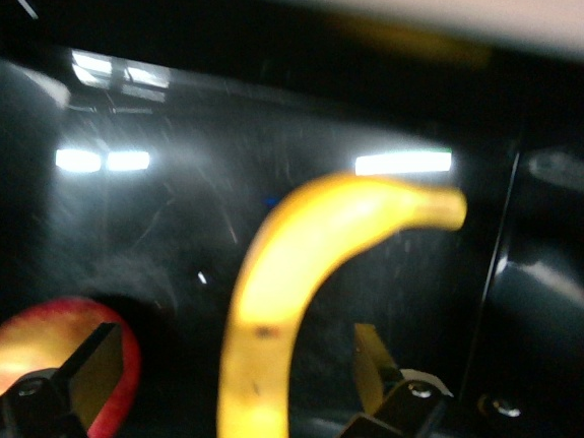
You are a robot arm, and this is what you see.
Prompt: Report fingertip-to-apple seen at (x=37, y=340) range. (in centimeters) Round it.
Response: Approximately 8 cm

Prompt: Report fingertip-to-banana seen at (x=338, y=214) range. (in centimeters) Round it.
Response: Approximately 7 cm

